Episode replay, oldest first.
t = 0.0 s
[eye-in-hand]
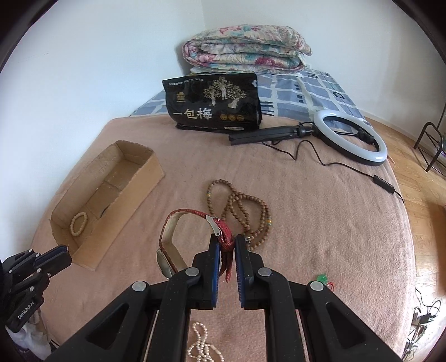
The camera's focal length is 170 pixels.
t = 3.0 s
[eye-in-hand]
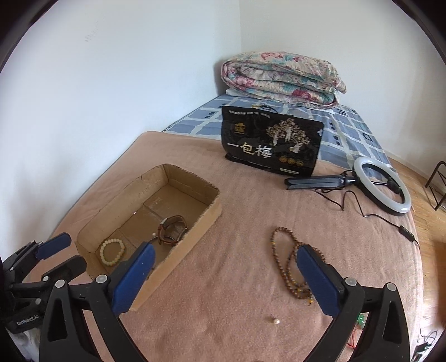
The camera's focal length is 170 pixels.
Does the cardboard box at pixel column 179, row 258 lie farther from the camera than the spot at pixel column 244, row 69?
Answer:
No
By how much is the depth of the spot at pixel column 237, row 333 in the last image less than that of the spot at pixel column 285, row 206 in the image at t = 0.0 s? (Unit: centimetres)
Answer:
8.8 cm
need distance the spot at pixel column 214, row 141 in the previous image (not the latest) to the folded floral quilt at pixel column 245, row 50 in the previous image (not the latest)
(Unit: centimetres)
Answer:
77.2 cm
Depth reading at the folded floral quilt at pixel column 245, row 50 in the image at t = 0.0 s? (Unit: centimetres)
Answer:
71.4 cm
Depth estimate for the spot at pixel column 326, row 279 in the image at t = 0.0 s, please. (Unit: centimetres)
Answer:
19.1 cm
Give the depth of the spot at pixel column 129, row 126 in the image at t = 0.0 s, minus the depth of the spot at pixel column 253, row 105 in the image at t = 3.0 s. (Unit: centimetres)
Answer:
-32.6 cm
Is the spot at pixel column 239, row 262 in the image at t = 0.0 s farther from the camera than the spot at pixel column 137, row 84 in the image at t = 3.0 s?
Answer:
No
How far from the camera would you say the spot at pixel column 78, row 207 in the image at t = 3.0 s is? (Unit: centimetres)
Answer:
35.4 cm
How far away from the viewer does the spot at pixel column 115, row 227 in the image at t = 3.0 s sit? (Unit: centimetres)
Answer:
30.0 cm
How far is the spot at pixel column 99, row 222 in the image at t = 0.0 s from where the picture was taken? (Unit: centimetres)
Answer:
21.2 cm
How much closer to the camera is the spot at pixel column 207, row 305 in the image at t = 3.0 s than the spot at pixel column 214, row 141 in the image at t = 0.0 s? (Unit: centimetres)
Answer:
17.6 cm
